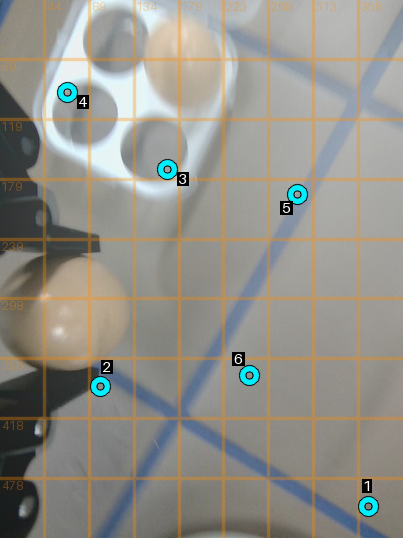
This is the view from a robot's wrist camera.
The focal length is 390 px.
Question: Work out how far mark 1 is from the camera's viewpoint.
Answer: 25 centimetres

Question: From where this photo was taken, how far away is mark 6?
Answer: 26 centimetres

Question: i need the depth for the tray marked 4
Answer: 25 centimetres

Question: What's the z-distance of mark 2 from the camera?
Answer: 27 centimetres

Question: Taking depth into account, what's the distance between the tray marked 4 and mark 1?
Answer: 33 centimetres

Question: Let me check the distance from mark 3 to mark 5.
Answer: 8 centimetres

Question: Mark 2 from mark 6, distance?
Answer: 10 centimetres

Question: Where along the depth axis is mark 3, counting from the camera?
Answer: 24 centimetres

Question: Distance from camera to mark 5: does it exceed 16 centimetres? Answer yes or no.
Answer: Yes

